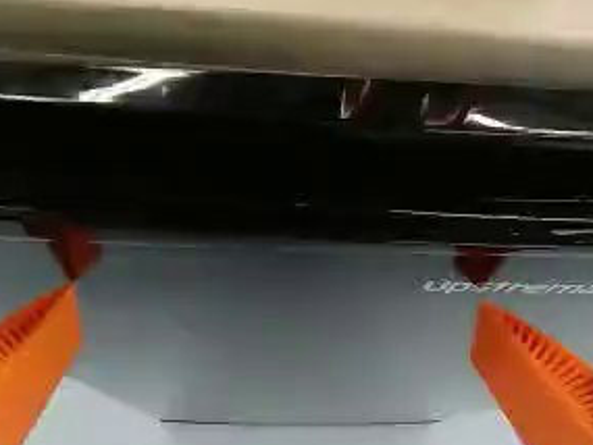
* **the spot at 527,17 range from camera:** 14 centimeters
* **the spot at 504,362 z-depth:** 17 centimeters
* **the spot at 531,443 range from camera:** 15 centimeters
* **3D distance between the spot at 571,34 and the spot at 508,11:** 2 centimeters
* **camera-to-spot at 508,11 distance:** 14 centimeters
